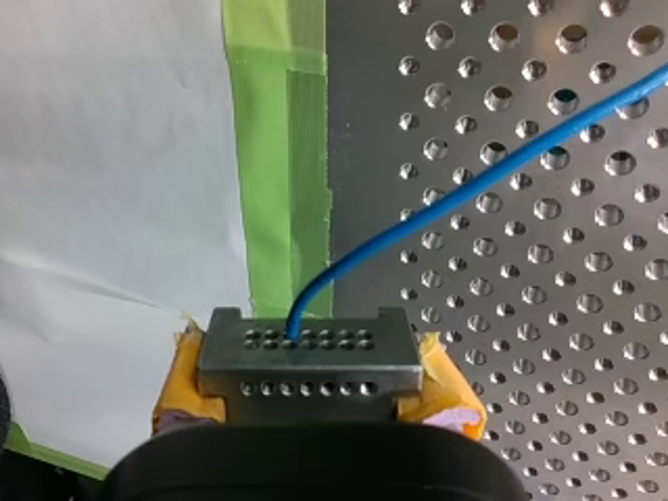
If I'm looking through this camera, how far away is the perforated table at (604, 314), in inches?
It's roughly 9.9 in from the lens.
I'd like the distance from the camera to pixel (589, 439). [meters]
Roughly 0.293 m from the viewpoint.
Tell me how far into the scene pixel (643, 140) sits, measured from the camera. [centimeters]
Somewhere near 21.0 cm.
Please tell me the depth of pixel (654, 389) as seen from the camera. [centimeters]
Somewhere near 26.5 cm.
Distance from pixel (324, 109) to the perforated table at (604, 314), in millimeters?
About 134 mm.
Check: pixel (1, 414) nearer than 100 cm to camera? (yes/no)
yes
